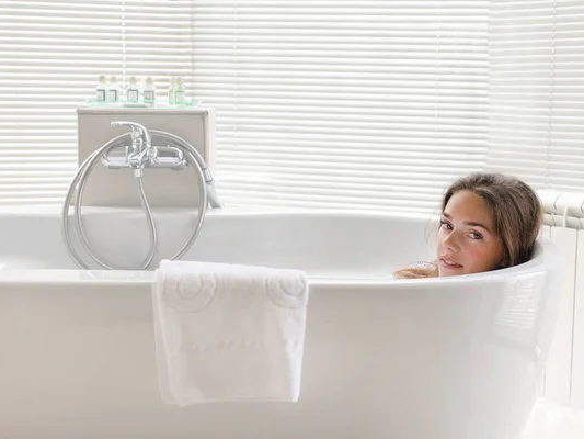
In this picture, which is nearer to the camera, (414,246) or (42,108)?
(414,246)

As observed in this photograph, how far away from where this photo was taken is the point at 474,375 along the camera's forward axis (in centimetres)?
186

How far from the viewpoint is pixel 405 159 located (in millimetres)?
3286

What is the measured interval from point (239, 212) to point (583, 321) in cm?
113

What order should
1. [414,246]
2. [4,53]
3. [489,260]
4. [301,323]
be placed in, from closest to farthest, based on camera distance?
[301,323] → [489,260] → [414,246] → [4,53]

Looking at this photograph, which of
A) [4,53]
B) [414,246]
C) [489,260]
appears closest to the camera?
[489,260]

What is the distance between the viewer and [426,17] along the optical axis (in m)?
3.24

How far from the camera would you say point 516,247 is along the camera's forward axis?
2.11m

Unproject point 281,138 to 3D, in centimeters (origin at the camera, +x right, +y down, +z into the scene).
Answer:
(-4, -32, 344)

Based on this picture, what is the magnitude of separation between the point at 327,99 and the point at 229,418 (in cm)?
176

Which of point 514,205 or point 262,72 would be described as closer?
point 514,205

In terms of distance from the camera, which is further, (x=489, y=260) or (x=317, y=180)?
(x=317, y=180)

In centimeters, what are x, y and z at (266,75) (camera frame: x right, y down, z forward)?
(-10, -57, 342)

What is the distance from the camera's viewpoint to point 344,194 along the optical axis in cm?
339

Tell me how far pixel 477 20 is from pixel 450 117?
36 cm

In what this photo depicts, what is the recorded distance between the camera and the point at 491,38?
3.09 metres

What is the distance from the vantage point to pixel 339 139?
133 inches

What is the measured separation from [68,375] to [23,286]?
0.21 m

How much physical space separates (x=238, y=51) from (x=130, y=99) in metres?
0.69

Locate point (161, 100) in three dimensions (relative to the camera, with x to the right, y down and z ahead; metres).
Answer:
(-0.48, -0.43, 3.16)

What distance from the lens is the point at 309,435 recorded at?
6.27ft

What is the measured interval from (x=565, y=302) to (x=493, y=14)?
1067 mm

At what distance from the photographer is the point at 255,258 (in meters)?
2.81
